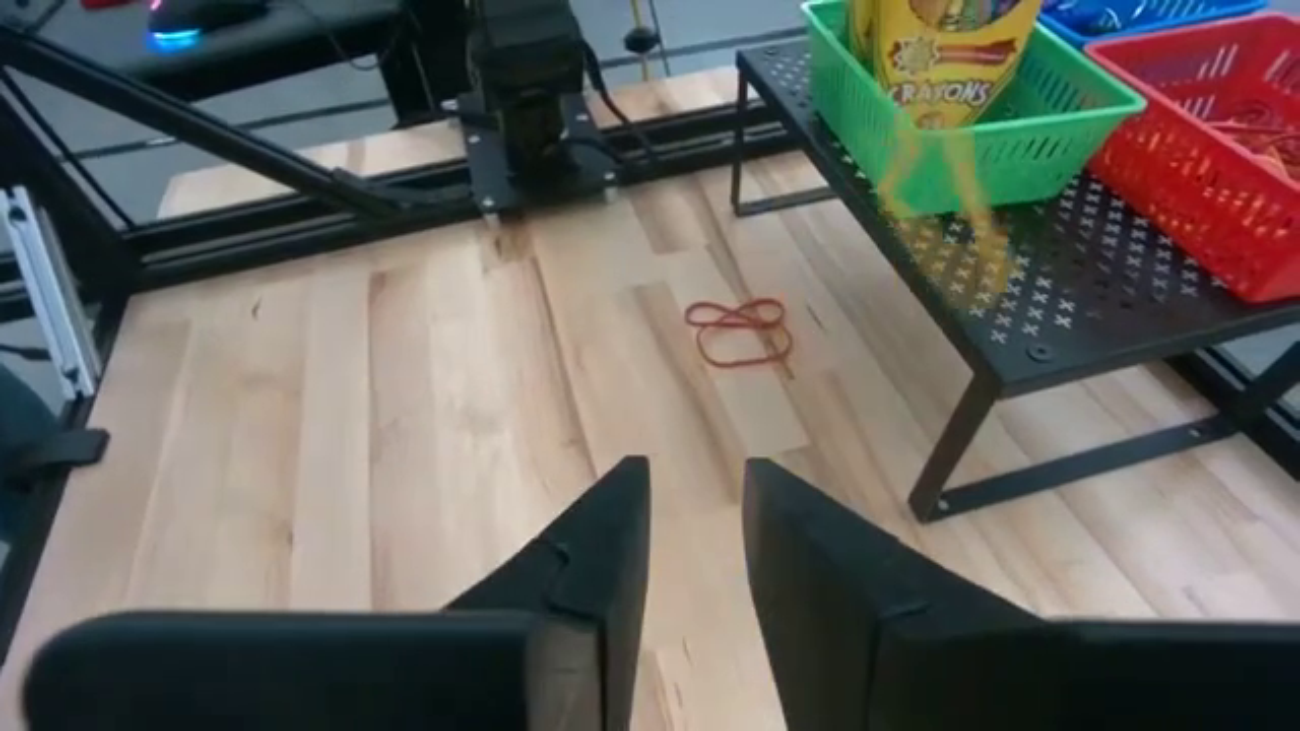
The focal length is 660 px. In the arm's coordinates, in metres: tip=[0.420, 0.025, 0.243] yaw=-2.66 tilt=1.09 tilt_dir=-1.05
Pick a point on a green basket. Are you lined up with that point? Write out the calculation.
Green basket: at (1026, 151)
Where the gripper would land if it went straight down: below the picture
Offset right in the picture ≈ 0.160 m
Offset up in the picture ≈ 0.218 m
Picture right, in the arm's axes = (cos(yaw), sin(yaw)) = (cos(-2.66), sin(-2.66)) = (-0.886, -0.463)
Picture up, in the arm's axes = (-sin(yaw), cos(yaw)) = (0.463, -0.886)
Move = offset right × picture right + offset up × picture up = 0.160 × (-0.886, -0.463) + 0.218 × (0.463, -0.886) = (-0.041, -0.267) m
New position = tip + move = (0.420, 0.025) + (-0.041, -0.267) = (0.379, -0.242) m
Length of the move = √((-0.041)² + (-0.267)²) = 0.270 m
Lined up (within 0.02 m)? 0.270 ≥ 0.02, so no
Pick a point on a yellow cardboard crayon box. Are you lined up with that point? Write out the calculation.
Yellow cardboard crayon box: at (941, 47)
Where the gripper would land if it went straight down: below the picture
Offset right in the picture ≈ 0.135 m
Offset up in the picture ≈ 0.285 m
Picture right, in the arm's axes = (cos(yaw), sin(yaw)) = (cos(-2.66), sin(-2.66)) = (-0.886, -0.463)
Picture up, in the arm's axes = (-sin(yaw), cos(yaw)) = (0.463, -0.886)
Move = offset right × picture right + offset up × picture up = 0.135 × (-0.886, -0.463) + 0.285 × (0.463, -0.886) = (0.012, -0.315) m
New position = tip + move = (0.420, 0.025) + (0.012, -0.315) = (0.432, -0.290) m
Length of the move = √(0.012² + (-0.315)²) = 0.315 m
Lined up (within 0.02 m)? 0.315 ≥ 0.02, so no
